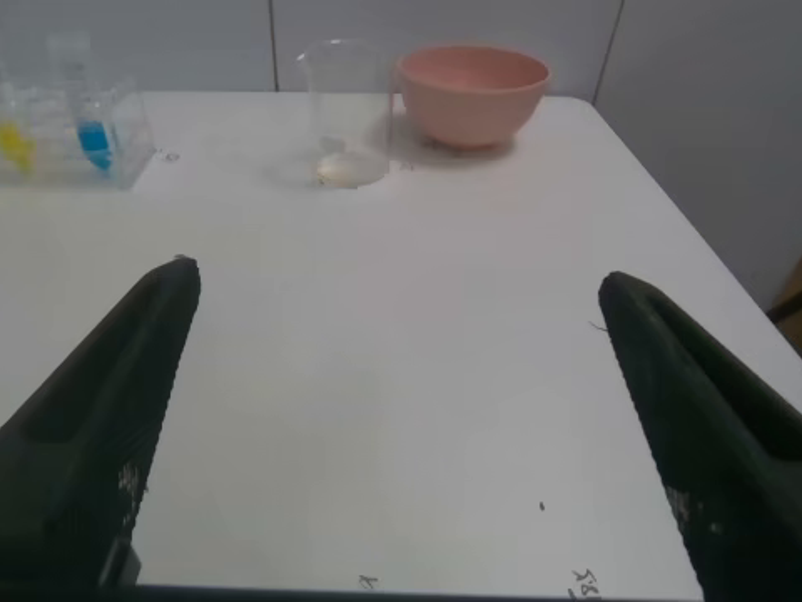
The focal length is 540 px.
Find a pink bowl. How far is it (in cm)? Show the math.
Pixel: (463, 114)
Endpoints: (403, 96), (540, 96)
Apparent size = 540 - 403 = 137 px
Physical size ~ 12.6 cm
Distance from the camera = focal length * physical size / apparent size = 540 * 12.6 / 137 = 49.7 cm
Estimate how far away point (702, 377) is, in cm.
8.9
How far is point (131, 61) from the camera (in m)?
0.66
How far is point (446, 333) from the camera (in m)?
0.35
